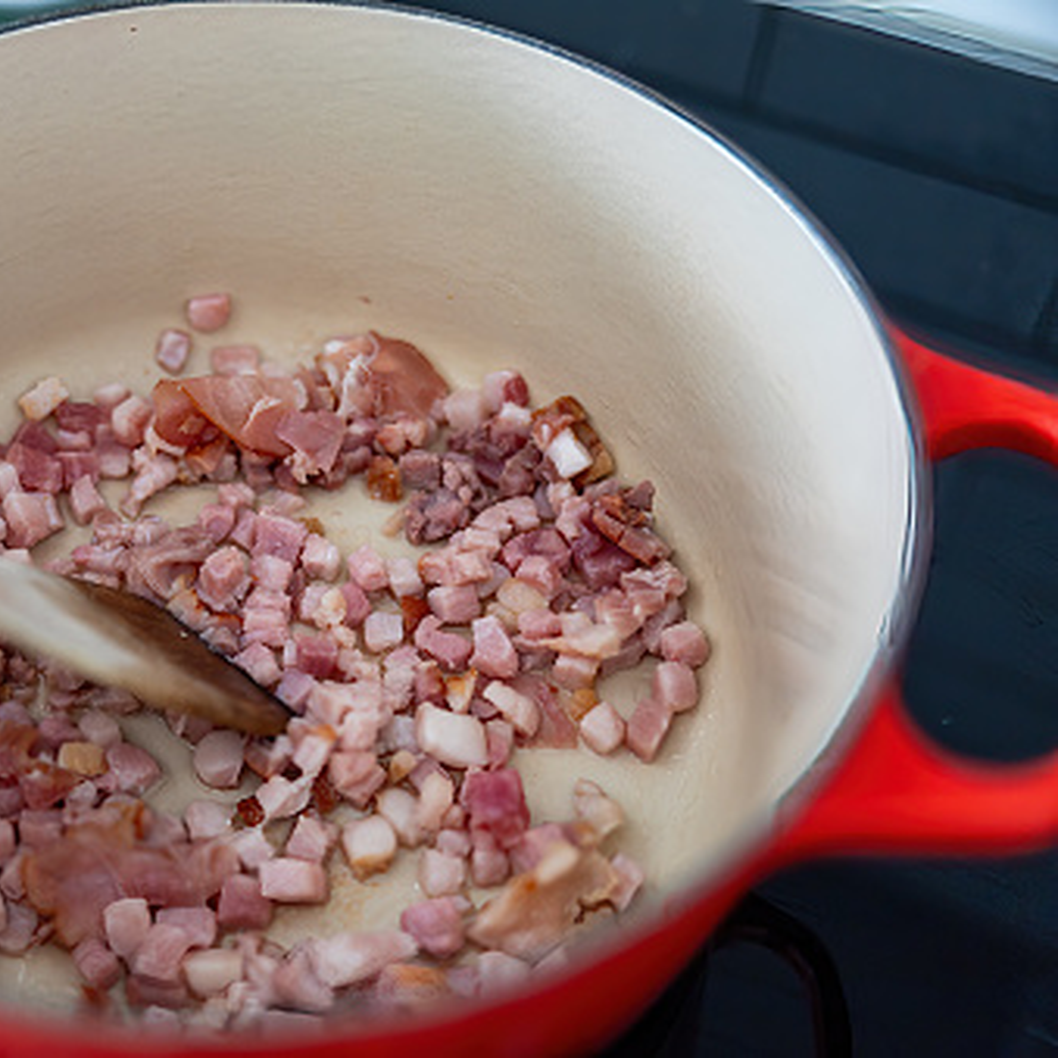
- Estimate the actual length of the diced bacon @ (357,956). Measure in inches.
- Approximately 0.8 inches.
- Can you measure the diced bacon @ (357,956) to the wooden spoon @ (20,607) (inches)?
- Approximately 3.7 inches.
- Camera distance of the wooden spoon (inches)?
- Approximately 17.9 inches.
